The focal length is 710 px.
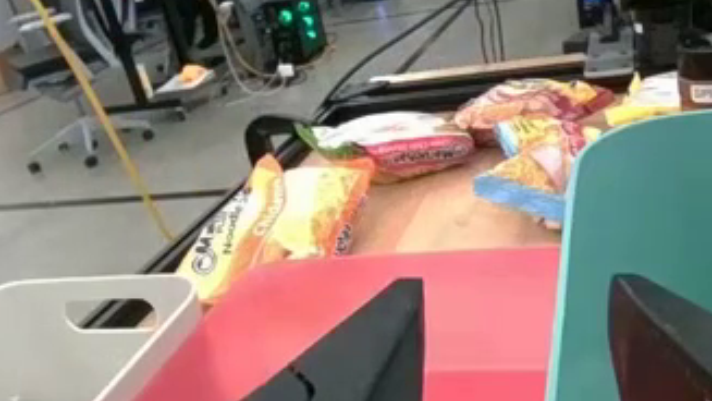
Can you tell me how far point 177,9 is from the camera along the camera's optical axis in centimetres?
471.1

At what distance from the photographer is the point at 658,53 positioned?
66.6 cm

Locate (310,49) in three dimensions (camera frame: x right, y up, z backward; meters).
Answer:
(-0.311, 1.075, -5.044)

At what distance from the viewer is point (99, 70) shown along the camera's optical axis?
166.01 inches

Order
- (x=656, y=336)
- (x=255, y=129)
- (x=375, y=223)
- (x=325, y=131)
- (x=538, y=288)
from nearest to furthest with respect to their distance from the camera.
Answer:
(x=656, y=336) < (x=538, y=288) < (x=375, y=223) < (x=325, y=131) < (x=255, y=129)

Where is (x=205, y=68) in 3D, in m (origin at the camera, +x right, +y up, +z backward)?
(-0.989, 0.886, -4.854)

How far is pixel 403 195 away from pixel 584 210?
12.83 inches

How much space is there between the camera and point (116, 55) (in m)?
4.299

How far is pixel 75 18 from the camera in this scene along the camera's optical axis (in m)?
3.928

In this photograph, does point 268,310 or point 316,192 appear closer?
point 268,310

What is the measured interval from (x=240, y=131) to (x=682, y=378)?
156.84 inches

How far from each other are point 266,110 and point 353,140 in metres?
3.645

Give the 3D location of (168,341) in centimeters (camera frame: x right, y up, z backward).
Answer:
(-8.1, -6.2, -32.6)

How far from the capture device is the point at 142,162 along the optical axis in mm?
3871

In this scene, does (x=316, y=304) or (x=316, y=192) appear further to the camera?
(x=316, y=192)

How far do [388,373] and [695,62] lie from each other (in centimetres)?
43.3

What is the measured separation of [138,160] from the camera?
3.883 meters

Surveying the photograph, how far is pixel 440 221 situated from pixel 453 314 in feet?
0.588

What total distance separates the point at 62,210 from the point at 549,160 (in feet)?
10.921

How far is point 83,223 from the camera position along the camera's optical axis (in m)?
3.208

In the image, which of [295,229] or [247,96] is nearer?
[295,229]

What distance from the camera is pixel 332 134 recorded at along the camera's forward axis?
0.667m

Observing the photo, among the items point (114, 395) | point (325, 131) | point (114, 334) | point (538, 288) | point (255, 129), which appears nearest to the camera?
point (114, 395)
